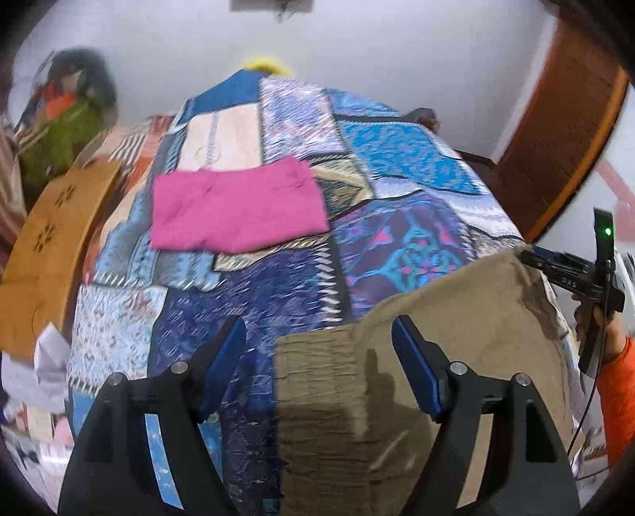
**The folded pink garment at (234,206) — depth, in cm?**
34.4

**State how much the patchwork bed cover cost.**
The photo can't show what the bed cover cost, so I can't tell.

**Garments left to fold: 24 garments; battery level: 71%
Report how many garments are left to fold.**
24 garments

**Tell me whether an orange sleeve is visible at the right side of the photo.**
Yes, it is visible.

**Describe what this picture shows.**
Two dark gripper jaws with blue pads face a bed with a blue patchwork cover, on which lie a folded pink cloth and an olive garment, while a hand at the right holds a black device.

